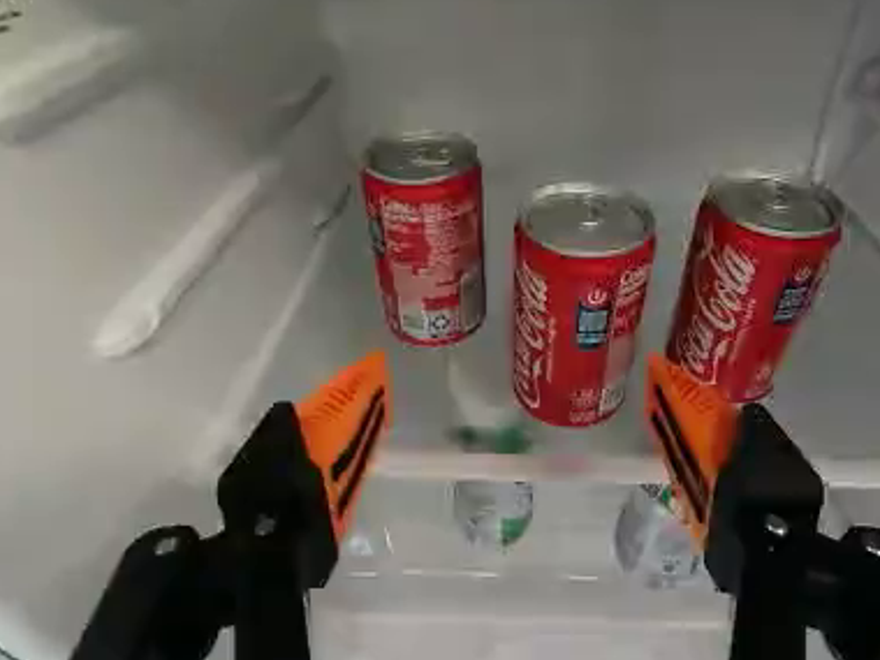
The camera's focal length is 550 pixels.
<question>how wide the red can at pixel (584, 237) is? A rough figure will do.</question>
<answer>Somewhere near 0.05 m.</answer>
<question>Let me know the length of the red can at pixel (584, 237). A rough figure will do.</question>
<answer>0.11 m.</answer>
<question>How far is the red can at pixel (584, 237) from me, looking through this camera? A rough figure will do.</question>
<answer>0.21 m from the camera.</answer>
